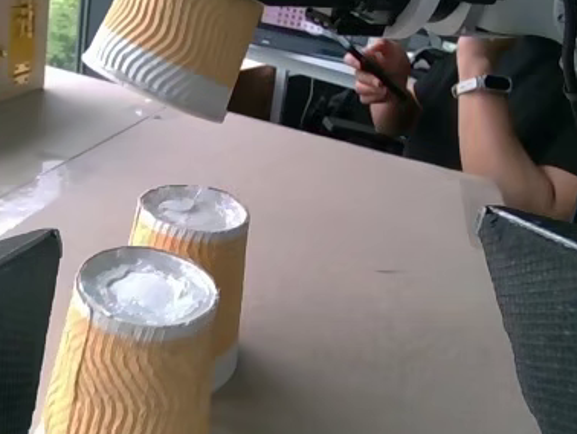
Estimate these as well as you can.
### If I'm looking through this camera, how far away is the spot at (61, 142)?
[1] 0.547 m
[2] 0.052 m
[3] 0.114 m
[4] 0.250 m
1

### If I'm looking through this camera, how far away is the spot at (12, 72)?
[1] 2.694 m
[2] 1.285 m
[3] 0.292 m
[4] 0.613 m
4

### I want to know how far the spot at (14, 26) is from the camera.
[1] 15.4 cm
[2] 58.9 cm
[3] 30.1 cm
2

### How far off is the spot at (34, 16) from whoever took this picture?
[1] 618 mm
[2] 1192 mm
1

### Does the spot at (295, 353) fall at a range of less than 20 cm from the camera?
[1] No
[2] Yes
1

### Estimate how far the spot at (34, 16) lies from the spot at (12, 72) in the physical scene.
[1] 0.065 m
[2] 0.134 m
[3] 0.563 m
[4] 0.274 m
1

